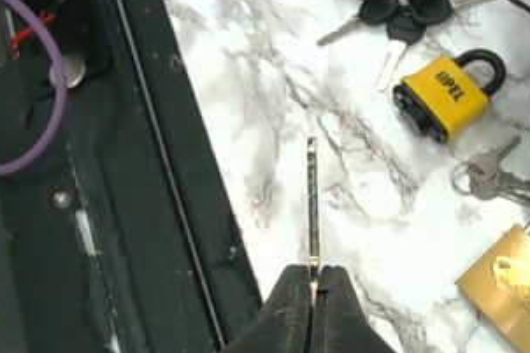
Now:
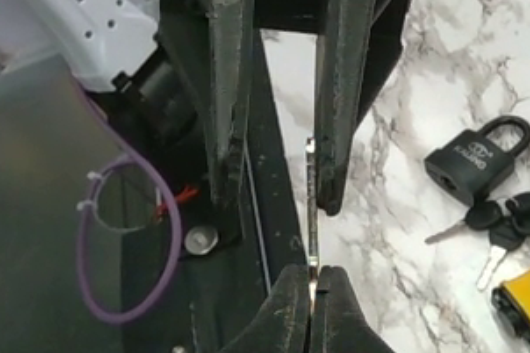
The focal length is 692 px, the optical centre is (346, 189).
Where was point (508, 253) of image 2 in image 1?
[408, 47]
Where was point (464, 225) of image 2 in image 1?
[358, 21]
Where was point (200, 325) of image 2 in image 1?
[81, 167]
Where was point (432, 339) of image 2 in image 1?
[334, 149]
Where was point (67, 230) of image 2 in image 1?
out of view
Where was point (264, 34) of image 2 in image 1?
out of view
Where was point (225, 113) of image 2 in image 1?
moved
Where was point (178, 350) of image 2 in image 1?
[60, 196]
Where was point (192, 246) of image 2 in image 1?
[58, 80]
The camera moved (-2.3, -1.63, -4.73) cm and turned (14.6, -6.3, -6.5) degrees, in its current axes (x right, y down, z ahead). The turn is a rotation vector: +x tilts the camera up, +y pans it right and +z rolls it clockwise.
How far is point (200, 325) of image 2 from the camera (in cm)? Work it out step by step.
Match in image 1: (81, 167)
Lens distortion: small
Corrected for the turn = (81, 167) rotated by (-14.6, 6.3, 6.5) degrees = (155, 318)
Parallax in x = 155 - 200 = -45 px
Pixels from centre = 155 - 346 = -191 px
Depth = (focal length * move right - pixels from centre * move ahead) / parallax = (692 * (-2.3) - (-191) * (-4.73)) / (-45) = (-1591.6 - 903.43) / (-45) = -2495.03 / (-45) = 55.4 cm
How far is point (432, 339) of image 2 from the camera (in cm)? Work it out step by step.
Match in image 1: (334, 149)
Lens distortion: small
Corrected for the turn = (334, 149) rotated by (-14.6, 6.3, 6.5) degrees = (406, 330)
Parallax in x = 406 - 432 = -26 px
Pixels from centre = 406 - 346 = 60 px
Depth = (focal length * move right - pixels from centre * move ahead) / parallax = (692 * (-2.3) - 60 * (-4.73)) / (-26) = (-1591.6 - (-283.8)) / (-26) = -1307.8 / (-26) = 50.3 cm
